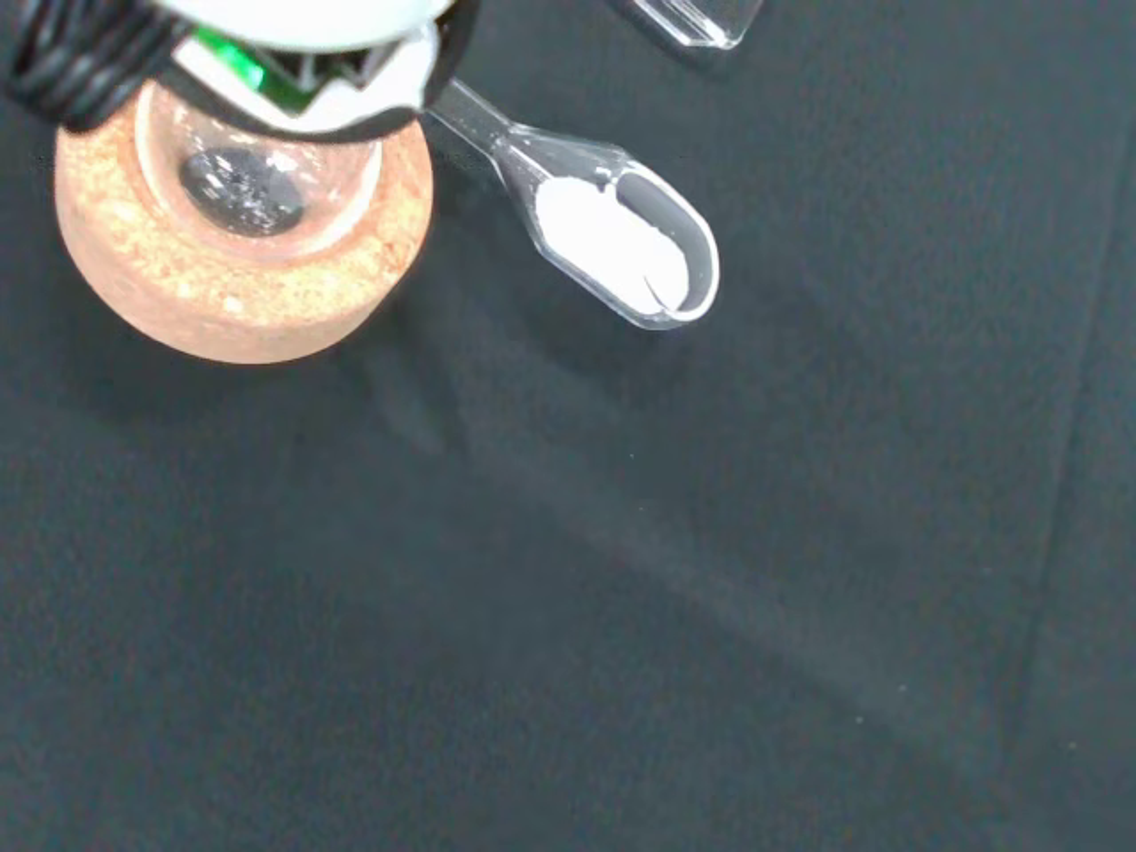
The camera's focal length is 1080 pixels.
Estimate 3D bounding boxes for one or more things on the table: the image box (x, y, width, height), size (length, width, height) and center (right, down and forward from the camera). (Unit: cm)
- cork ring stand: [55, 83, 378, 281]; [7.7, 5.0, 3.0]; [-7.1, -4.1, 24.5] cm
- clear plastic scoop: [431, 80, 288, 250]; [8.9, 3.1, 2.3]; [0.2, -5.9, 29.3] cm

